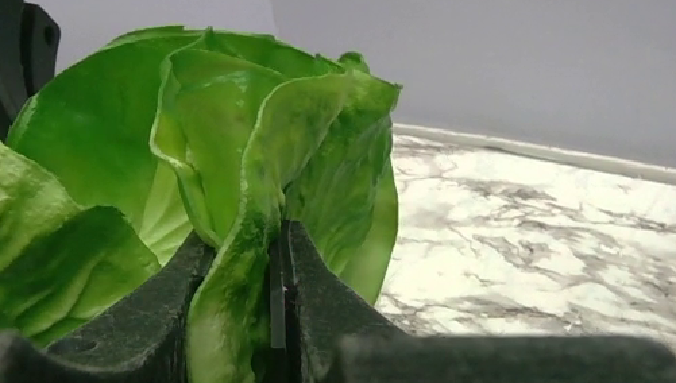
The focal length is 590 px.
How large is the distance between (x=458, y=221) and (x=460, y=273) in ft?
0.261

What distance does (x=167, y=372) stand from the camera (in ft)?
0.203

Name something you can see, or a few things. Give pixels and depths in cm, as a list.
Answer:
- lettuce leaf (240, 278): 10.1 cm

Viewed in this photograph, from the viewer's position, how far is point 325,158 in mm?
135

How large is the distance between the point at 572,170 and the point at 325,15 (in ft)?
1.303

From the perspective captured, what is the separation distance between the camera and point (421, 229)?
0.591 meters

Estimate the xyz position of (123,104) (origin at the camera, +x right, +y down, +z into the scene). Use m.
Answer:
(-0.059, -0.024, 0.156)

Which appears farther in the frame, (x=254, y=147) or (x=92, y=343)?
(x=254, y=147)

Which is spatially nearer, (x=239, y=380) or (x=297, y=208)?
(x=239, y=380)

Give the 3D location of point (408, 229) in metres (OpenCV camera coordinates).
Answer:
(0.068, 0.037, 0.593)

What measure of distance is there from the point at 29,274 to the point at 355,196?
7.8cm

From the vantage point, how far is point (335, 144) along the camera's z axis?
137mm

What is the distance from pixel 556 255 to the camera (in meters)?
0.531

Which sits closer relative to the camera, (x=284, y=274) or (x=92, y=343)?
(x=92, y=343)

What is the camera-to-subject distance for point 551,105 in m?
0.689

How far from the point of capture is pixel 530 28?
2.163 feet

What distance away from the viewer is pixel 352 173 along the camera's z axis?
145 millimetres
